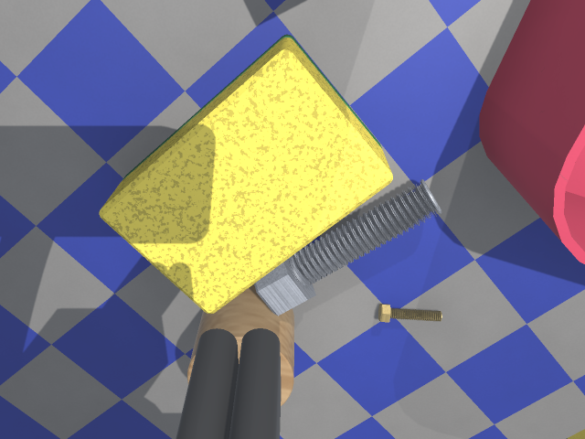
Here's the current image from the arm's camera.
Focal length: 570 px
From where the picture was taken, the point at [555, 373] is about 11 in away.
The range from the camera to the sponge at [249, 178] is 8 in.
Between the point at [357, 433] and the bolt at [343, 248], the one that comes first in depth is the bolt at [343, 248].
Of the two, the point at [263, 377] and the point at [184, 149], the farther is the point at [184, 149].
